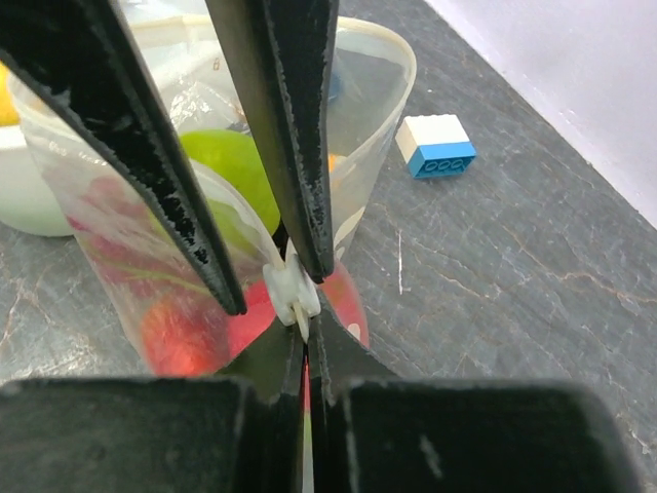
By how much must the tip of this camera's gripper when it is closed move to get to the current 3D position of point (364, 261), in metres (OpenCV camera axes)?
(0.040, -0.004, 0.260)

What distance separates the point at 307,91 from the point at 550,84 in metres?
0.620

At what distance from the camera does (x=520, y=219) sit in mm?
482

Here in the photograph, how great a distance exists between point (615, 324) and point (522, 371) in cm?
12.7

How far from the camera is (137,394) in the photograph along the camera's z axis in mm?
33

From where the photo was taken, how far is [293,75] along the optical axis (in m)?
0.068

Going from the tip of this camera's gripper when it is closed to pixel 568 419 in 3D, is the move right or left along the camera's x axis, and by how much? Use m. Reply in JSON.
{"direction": "right", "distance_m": 0.025}

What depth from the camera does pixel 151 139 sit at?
2.56 inches

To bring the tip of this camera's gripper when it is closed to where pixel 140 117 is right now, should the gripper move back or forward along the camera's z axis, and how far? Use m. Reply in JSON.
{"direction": "back", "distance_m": 0.087}

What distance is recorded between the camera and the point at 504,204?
0.487m

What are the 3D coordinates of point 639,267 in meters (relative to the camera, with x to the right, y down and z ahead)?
(0.335, 0.023, 0.488)

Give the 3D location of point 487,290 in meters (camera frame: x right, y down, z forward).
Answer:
(0.150, 0.041, 0.426)

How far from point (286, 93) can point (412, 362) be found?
33.4 cm

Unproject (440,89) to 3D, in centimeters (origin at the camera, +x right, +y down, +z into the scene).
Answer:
(14.0, -19.6, 55.9)

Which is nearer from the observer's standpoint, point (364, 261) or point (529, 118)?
point (364, 261)

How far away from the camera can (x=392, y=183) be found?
464 mm

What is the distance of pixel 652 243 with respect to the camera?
1.679 ft

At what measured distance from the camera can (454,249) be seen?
44.1 centimetres

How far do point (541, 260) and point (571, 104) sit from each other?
0.800ft

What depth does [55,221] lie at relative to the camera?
317 millimetres

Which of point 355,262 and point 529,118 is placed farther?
point 529,118

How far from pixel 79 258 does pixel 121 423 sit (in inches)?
14.43

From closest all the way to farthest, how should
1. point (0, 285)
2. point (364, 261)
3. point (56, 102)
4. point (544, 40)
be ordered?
point (56, 102) → point (0, 285) → point (364, 261) → point (544, 40)

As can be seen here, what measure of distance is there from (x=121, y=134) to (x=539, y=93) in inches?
25.36

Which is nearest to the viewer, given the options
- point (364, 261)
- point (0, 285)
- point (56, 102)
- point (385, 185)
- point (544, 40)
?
point (56, 102)

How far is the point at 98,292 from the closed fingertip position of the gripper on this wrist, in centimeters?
25.6

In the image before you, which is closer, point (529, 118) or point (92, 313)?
point (92, 313)
